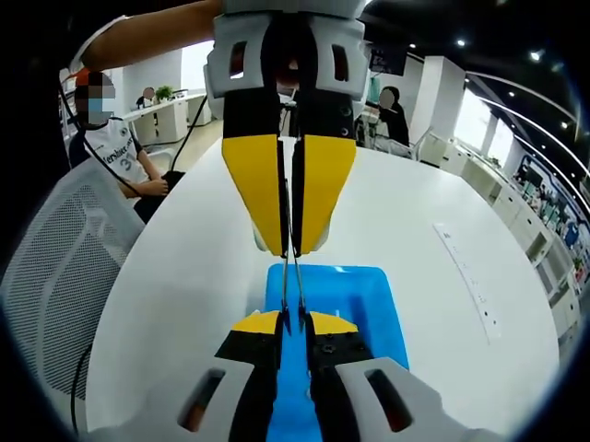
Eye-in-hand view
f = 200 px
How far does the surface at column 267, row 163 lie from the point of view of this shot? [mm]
64 millimeters
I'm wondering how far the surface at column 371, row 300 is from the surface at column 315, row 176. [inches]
7.0 inches
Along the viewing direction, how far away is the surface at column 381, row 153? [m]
0.690 meters
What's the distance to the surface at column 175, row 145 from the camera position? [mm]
2532 millimeters
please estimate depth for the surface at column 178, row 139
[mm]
2662 millimeters
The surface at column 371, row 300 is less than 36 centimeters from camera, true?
yep
